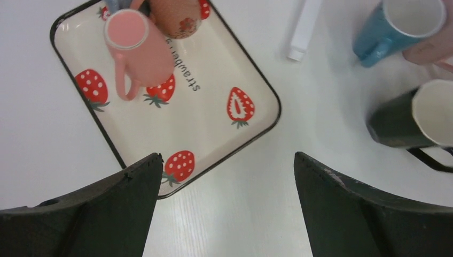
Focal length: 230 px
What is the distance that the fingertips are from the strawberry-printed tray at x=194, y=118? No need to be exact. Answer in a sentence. The strawberry-printed tray is located 24 cm from the end effector's fingertips.
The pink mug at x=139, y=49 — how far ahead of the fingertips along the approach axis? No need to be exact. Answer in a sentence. The fingertips would come level with the pink mug at x=139, y=49 after a forward move of 18 cm.
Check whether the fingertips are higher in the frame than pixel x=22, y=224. Yes.
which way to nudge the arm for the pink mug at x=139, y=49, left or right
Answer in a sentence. With the gripper as reference, the pink mug at x=139, y=49 sits to the left.
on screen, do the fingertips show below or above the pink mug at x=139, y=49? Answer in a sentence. The fingertips appear below the pink mug at x=139, y=49 in the picture.
